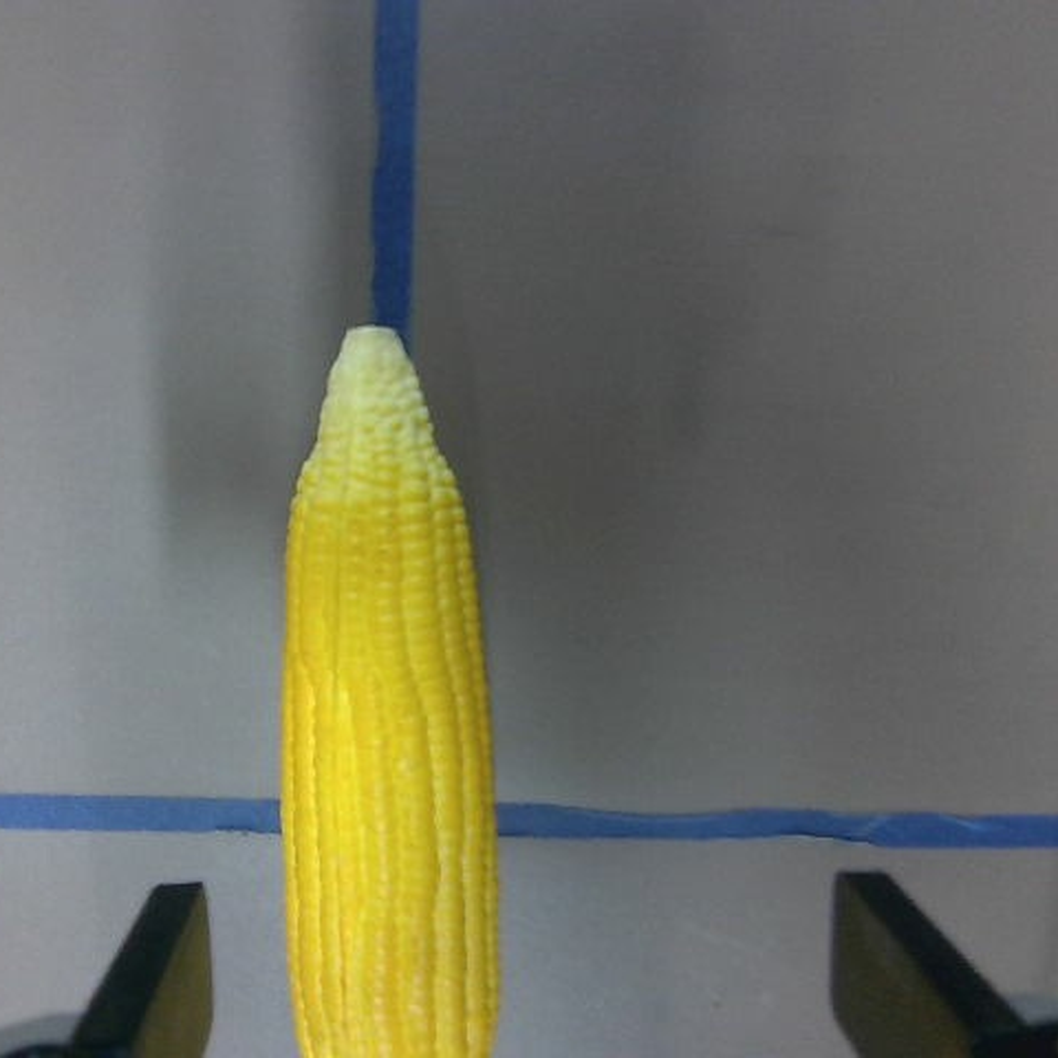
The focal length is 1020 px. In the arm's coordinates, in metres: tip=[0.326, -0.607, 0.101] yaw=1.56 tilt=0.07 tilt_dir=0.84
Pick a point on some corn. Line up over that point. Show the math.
Corn: at (386, 765)
Spot straight below the gripper: (475, 742)
Gap right in the picture ~ -0.020 m
Gap up in the picture ~ -0.002 m
Picture right, in the arm's axes = (cos(yaw), sin(yaw)) = (cos(1.56), sin(1.56)) = (0.011, 1.000)
Picture up, in the arm's axes = (-sin(yaw), cos(yaw)) = (-1.000, 0.011)
Move = gap right * picture right + gap up * picture up = -0.020 * (0.011, 1.000) + (-0.002) * (-1.000, 0.011) = (0.002, -0.020) m
New position = tip + move = (0.326, -0.607) + (0.002, -0.020) = (0.328, -0.627) m
Length of the move = sqrt(0.002**2 + (-0.020)**2) = 0.02010 m
Already lined up (within 0.02 m)? 0.02010 >= 0.02, so no
